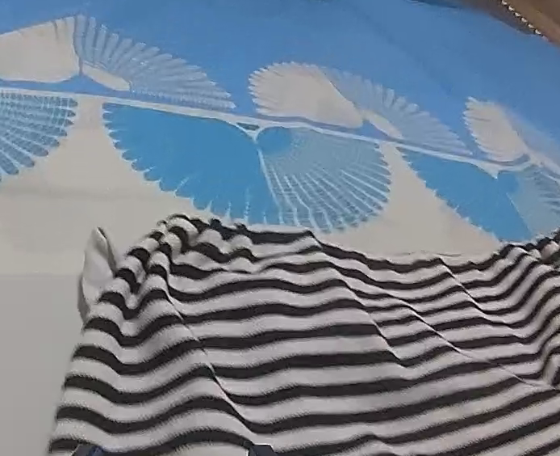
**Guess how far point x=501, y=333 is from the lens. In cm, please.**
37.4 centimeters

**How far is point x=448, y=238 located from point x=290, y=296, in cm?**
25.5 centimeters

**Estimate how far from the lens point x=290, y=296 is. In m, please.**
0.315 meters

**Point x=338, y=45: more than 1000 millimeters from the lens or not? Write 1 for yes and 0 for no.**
0

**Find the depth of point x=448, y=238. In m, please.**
0.522 meters

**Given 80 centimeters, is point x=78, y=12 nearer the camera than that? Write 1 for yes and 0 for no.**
1

